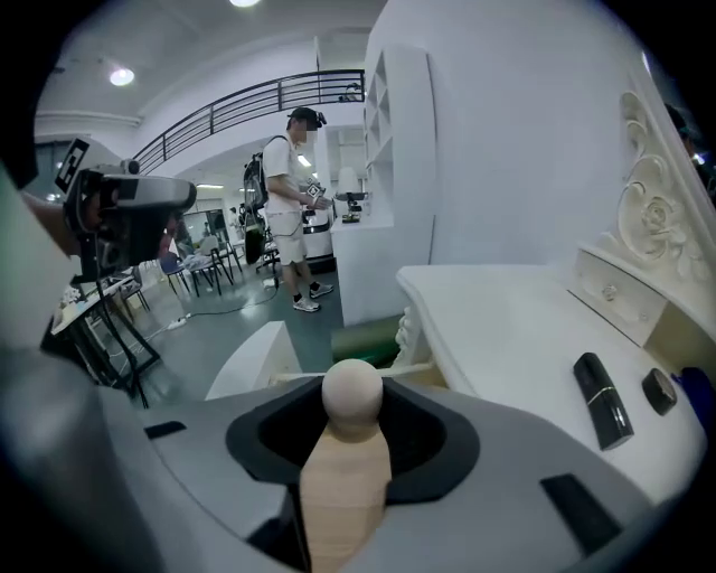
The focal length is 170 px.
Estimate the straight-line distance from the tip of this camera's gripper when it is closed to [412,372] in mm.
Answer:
102

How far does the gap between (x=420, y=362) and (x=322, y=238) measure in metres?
2.077

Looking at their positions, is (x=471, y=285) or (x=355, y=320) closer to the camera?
(x=471, y=285)

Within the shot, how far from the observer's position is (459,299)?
0.622 feet

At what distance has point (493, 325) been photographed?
0.142 metres

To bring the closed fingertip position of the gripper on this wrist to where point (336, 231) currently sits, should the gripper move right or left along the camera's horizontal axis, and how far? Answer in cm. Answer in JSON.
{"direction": "left", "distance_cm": 8.9}

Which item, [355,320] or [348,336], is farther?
[355,320]

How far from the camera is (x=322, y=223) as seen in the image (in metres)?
2.030

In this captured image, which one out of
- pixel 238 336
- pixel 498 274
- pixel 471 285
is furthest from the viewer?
pixel 238 336

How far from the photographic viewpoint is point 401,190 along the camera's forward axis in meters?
0.804

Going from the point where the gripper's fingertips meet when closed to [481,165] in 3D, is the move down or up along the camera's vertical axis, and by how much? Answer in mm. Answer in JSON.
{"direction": "up", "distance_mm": 547}

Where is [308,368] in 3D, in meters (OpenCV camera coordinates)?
(-0.276, 0.448, 0.968)

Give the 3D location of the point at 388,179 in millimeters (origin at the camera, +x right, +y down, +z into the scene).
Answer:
(313, -1030, 1310)

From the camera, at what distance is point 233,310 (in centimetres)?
158.5

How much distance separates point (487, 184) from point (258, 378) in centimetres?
82.6

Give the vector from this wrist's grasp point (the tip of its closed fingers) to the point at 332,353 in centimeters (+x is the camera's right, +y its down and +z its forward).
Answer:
(-11.7, 29.4, 87.6)

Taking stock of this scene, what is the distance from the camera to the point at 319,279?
207.5cm

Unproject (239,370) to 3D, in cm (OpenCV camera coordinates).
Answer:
(-12.0, 7.9, 15.0)

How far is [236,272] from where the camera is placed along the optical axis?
2574mm

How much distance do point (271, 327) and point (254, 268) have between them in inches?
119.64

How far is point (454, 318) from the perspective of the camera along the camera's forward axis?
0.514 feet

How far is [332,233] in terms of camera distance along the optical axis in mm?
900

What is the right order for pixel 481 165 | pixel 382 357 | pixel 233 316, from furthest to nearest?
pixel 233 316 → pixel 382 357 → pixel 481 165

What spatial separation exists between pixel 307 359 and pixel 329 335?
0.824 ft

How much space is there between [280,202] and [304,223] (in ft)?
3.210

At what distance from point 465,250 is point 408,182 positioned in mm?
466

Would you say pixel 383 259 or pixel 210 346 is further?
pixel 210 346
